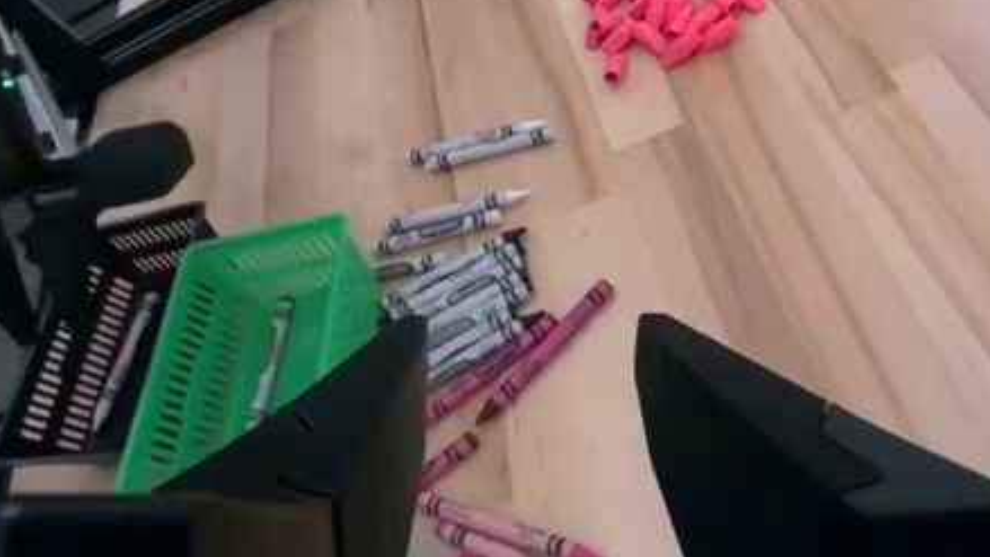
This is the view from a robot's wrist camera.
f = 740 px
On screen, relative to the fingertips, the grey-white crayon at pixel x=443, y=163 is higher.
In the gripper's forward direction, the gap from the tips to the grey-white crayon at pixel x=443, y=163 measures 33.3 centimetres.
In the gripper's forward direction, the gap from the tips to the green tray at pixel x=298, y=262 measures 28.3 centimetres.
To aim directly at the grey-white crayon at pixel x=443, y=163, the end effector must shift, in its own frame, down.
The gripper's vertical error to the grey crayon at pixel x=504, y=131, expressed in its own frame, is 5.1 centimetres down.
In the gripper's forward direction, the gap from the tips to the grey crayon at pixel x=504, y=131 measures 32.6 centimetres.
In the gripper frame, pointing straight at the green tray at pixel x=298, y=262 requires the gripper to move down.
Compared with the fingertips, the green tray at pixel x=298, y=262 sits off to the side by 10.7 centimetres left.
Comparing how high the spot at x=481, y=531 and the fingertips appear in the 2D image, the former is lower.
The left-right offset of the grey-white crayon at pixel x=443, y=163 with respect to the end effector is 2.7 centimetres left.
